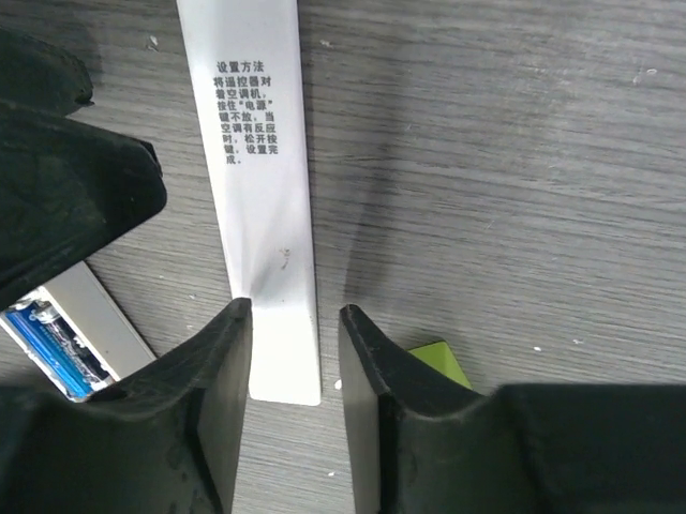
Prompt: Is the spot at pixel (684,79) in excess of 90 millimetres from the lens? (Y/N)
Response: Y

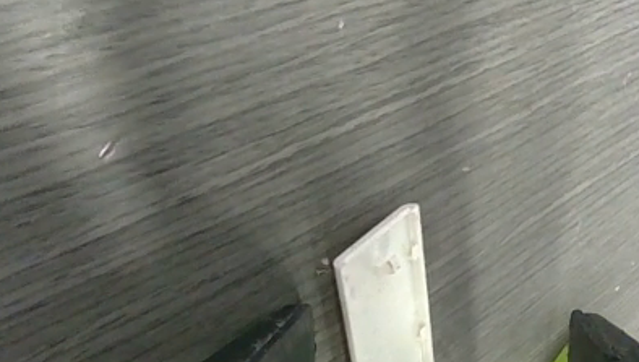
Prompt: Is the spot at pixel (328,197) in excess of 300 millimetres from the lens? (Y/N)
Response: N

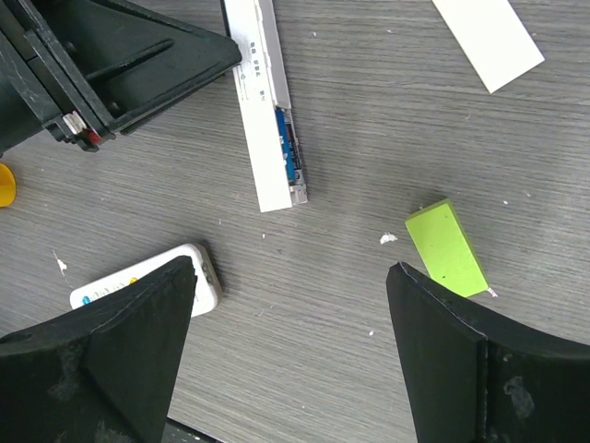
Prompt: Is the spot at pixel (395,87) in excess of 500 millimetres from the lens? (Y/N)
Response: N

